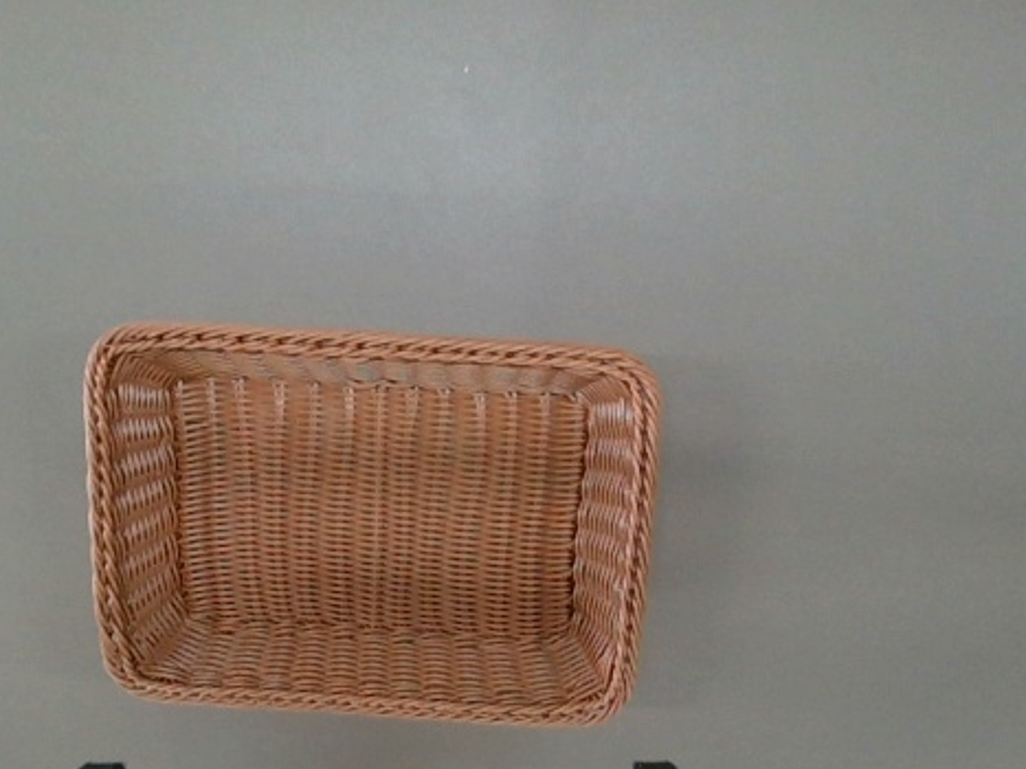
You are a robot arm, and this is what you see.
With the gripper opened to 0.4 meters, will the brown basket seen at (348, 521) fit between the fingers? Format: JSON
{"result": true}

What's the real length of the brown basket seen at (348, 521), longest dimension, in metres? Format: JSON
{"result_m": 0.341}

Please tell me the depth of the brown basket seen at (348, 521) as seen from the camera. Use metres. Format: JSON
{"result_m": 0.579}

